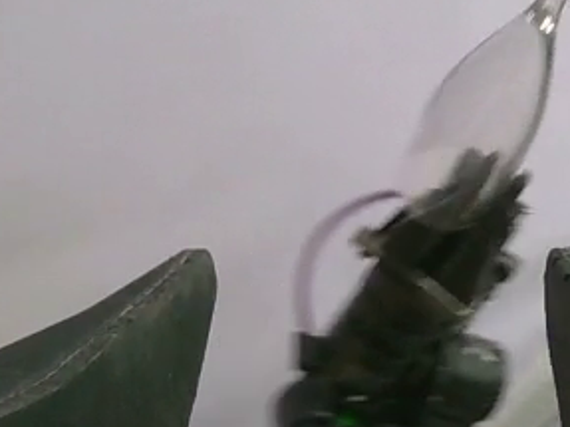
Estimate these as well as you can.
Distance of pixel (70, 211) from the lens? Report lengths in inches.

Its depth is about 32 inches.

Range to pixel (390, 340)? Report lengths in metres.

It's roughly 0.47 metres from the lens.

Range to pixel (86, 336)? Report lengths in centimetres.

Roughly 10 centimetres.

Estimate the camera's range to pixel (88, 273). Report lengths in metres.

Roughly 0.83 metres.

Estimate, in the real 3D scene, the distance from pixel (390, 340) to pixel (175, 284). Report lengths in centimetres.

Roughly 35 centimetres.

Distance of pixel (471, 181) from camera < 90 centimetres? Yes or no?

Yes

